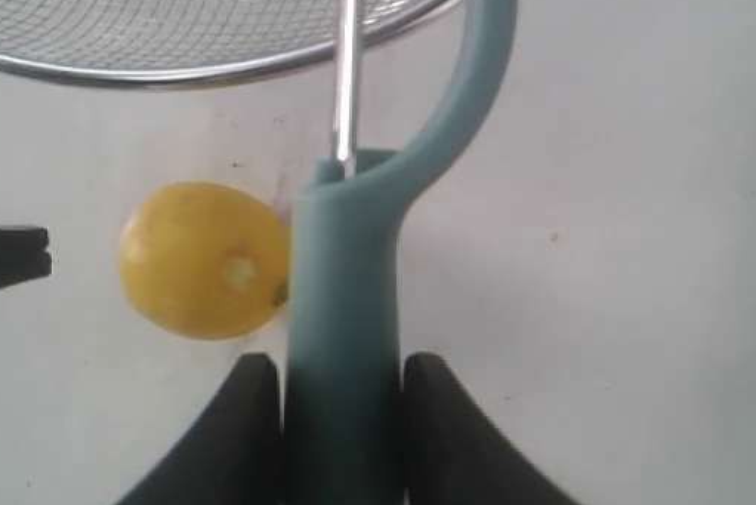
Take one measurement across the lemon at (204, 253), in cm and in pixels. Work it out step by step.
True size ≈ 5.6 cm
Edges: (196, 337), (211, 182)
Size in pixels = √((211 - 196)² + (337 - 182)²) = 156 px
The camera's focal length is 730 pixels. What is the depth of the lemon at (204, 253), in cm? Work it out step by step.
Depth = focal length × true size / size in pixels = 730 × 5.6 / 156 = 26.2 cm
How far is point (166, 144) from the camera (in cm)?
30.2
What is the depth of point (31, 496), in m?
0.342
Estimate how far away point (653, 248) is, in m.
0.249
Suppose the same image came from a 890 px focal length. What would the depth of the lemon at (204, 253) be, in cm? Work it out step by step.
Depth = focal length × true size / size in pixels = 890 × 5.6 / 156 = 31.9 cm
